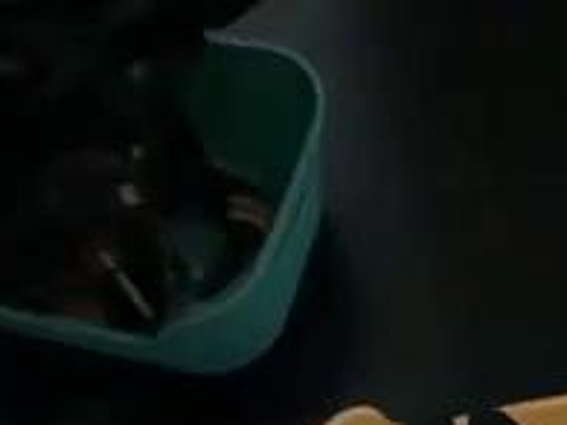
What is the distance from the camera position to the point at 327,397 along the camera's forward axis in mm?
311

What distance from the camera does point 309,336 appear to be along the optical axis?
12.80 inches

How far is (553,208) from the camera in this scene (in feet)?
1.100

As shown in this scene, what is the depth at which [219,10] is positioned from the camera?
0.259m

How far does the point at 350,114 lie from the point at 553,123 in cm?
7.9

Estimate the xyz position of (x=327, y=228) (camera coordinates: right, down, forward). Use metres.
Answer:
(0.017, 0.006, 0.349)

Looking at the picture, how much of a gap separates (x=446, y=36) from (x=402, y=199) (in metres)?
0.083

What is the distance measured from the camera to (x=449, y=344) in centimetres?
31.2

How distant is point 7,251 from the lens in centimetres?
23.5

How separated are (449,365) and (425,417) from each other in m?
0.020

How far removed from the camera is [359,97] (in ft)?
1.253

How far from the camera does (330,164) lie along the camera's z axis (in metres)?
0.366

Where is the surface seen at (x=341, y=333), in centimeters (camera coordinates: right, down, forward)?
(2.0, 4.2, 32.3)

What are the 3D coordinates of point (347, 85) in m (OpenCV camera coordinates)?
(0.026, -0.050, 0.386)

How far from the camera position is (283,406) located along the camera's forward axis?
0.312 meters
